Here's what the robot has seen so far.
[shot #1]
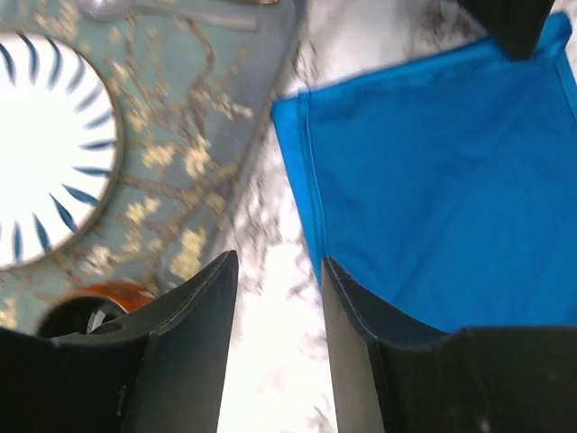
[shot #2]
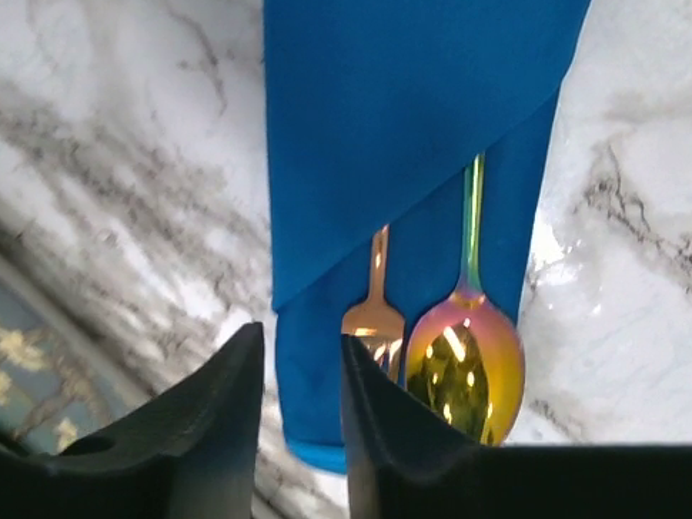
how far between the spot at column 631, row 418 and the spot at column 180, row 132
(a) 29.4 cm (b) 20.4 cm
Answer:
(b) 20.4 cm
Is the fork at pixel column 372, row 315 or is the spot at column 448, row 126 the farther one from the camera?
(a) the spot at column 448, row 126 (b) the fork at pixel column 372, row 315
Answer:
(b) the fork at pixel column 372, row 315
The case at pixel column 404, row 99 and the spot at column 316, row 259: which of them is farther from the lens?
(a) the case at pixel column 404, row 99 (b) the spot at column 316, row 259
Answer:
(b) the spot at column 316, row 259
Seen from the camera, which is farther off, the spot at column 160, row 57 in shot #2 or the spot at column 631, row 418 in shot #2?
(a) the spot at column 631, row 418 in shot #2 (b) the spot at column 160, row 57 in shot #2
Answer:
(a) the spot at column 631, row 418 in shot #2
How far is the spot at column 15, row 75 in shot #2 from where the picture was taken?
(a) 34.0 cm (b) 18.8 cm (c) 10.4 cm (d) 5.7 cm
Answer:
(b) 18.8 cm
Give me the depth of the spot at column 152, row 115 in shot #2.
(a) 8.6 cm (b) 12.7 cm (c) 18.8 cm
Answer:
(c) 18.8 cm
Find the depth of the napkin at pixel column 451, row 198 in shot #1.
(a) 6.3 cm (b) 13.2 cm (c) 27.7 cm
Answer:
(c) 27.7 cm
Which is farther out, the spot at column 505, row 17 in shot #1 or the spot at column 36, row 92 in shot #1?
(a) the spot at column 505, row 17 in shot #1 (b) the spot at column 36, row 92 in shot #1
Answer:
(b) the spot at column 36, row 92 in shot #1
